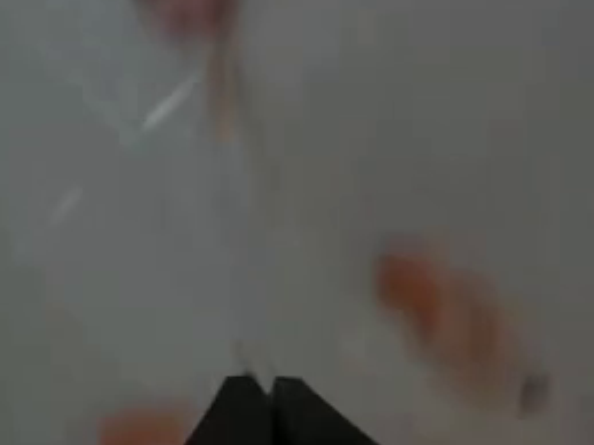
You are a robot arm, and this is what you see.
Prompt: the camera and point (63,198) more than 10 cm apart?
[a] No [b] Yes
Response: [b]

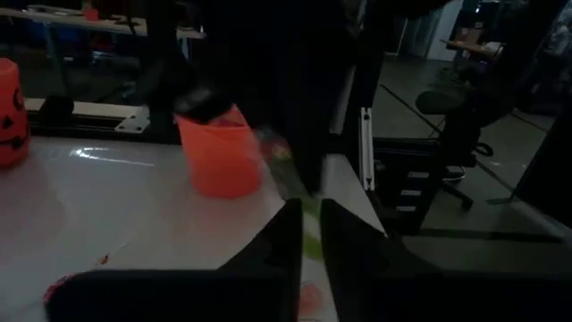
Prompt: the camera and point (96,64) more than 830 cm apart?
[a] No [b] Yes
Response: [a]

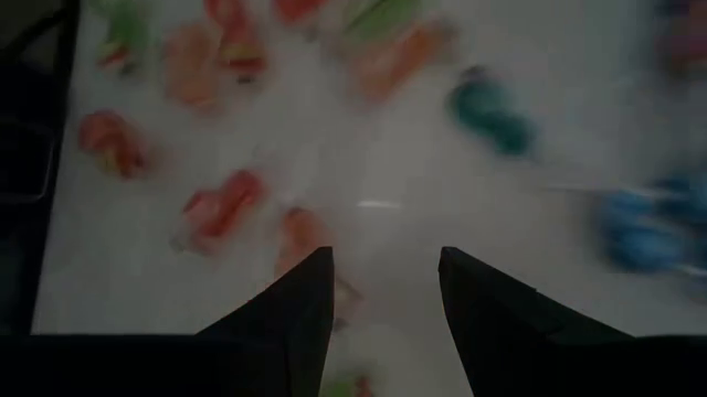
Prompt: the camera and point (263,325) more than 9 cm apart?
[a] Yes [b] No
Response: [b]

